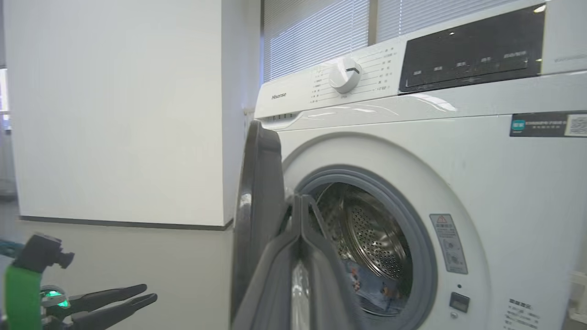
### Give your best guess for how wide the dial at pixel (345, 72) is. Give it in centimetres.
Close to 4.6 cm.

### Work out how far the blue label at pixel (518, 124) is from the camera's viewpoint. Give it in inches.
The depth is 8.7 in.

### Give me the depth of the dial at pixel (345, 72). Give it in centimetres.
It's 33.4 cm away.

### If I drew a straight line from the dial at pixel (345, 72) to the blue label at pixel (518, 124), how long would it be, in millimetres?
I get 215 mm.

